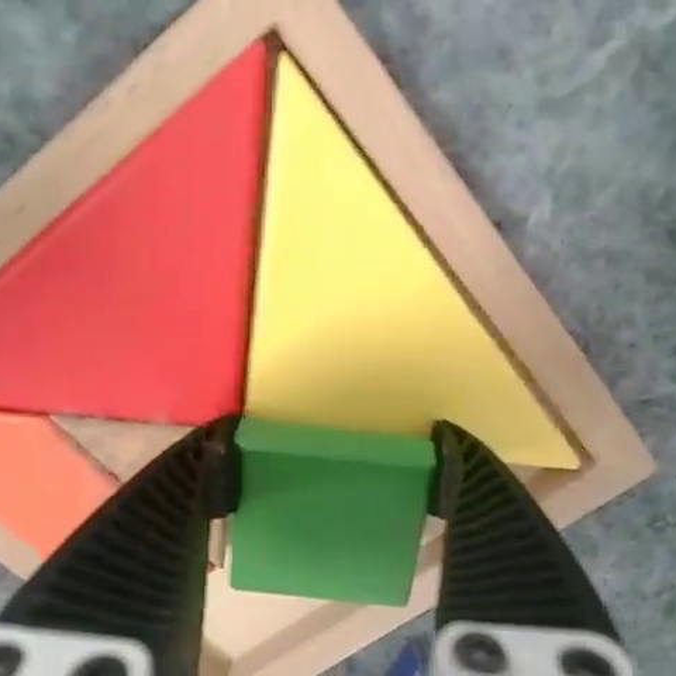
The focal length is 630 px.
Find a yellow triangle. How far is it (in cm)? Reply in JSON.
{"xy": [369, 341], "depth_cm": 11.5}
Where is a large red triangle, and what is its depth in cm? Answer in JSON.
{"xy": [116, 317], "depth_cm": 11.2}
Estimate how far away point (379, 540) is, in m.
0.116
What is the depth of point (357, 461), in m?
0.109
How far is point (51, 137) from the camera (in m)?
0.111
